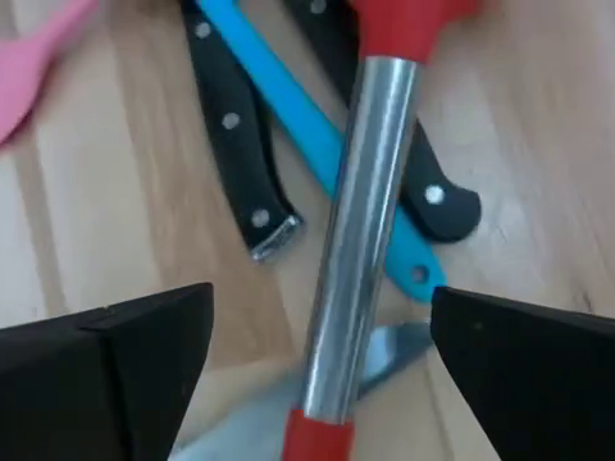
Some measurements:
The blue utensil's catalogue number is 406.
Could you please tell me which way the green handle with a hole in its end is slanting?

It's blue, not green, and slants down to the right.

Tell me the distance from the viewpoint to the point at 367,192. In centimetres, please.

12.0

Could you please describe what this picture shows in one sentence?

A gripper's two dark fingers are on either side of a utensil with a shiny metal shaft and red ends, above a wooden surface holding several other utensils.

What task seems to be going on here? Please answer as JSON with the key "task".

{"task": "picking up or moving a utensil from among others on a wooden surface"}

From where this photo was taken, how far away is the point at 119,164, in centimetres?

17.1

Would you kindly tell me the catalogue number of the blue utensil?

The blue utensil's catalogue number is 406.

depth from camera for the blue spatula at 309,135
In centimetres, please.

14.6

